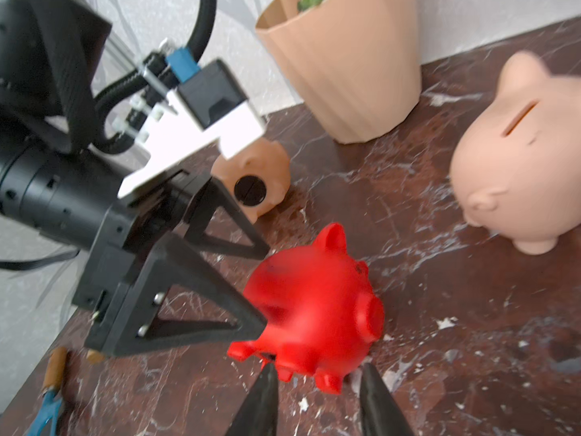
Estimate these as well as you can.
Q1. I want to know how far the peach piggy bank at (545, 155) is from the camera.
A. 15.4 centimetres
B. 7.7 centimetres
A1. A. 15.4 centimetres

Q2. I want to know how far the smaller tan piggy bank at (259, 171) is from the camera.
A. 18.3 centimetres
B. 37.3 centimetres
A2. B. 37.3 centimetres

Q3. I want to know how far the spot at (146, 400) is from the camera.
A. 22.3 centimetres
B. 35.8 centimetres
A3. B. 35.8 centimetres

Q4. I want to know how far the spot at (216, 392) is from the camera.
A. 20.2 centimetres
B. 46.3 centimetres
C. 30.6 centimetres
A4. C. 30.6 centimetres

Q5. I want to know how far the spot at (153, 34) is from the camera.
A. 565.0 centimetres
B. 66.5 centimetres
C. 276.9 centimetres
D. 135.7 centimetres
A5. B. 66.5 centimetres

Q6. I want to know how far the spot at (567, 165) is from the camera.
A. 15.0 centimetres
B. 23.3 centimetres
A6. A. 15.0 centimetres

